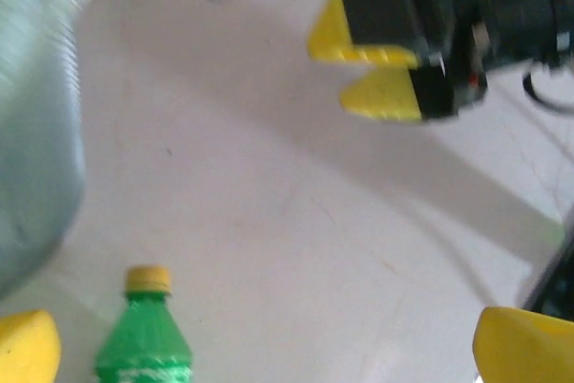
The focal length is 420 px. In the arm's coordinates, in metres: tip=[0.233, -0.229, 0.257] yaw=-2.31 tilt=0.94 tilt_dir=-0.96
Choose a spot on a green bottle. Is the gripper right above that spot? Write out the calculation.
Green bottle: at (142, 381)
Where the gripper would land: (179, 364)
Offset right in the picture ≈ -0.021 m
Offset up in the picture ≈ -0.010 m
Picture right, in the arm's axes = (cos(yaw), sin(yaw)) = (cos(-2.31), sin(-2.31)) = (-0.674, -0.739)
Picture up, in the arm's axes = (-sin(yaw), cos(yaw)) = (0.739, -0.674)
Move = offset right · picture right + offset up · picture up = -0.021 · (-0.674, -0.739) + (-0.010) · (0.739, -0.674) = (0.007, 0.022) m
Goal = tip + move = (0.233, -0.229) + (0.007, 0.022) = (0.240, -0.207) m
Length of the move = √(0.007² + 0.022²) = 0.023 m
Lined up (within 0.02 m)? 0.023 ≥ 0.02, so no
